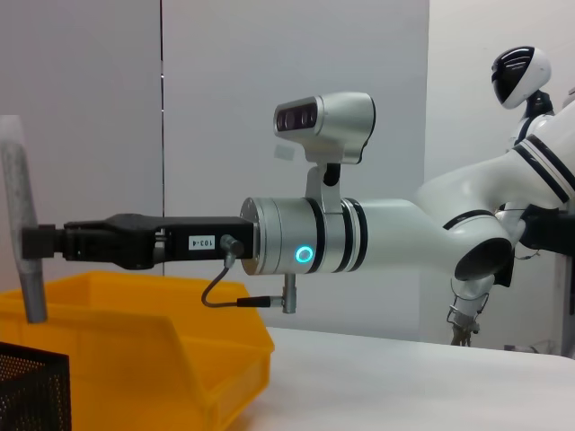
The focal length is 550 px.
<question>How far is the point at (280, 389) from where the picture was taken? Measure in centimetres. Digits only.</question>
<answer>59.7</answer>
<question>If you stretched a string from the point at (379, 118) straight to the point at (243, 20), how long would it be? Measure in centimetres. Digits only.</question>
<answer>25.4</answer>
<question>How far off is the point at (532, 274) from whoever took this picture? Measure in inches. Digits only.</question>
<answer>84.9</answer>
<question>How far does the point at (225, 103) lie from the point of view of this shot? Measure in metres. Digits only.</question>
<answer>0.845</answer>
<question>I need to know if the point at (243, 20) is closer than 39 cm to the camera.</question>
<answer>nope</answer>
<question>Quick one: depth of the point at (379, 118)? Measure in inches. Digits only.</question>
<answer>31.3</answer>
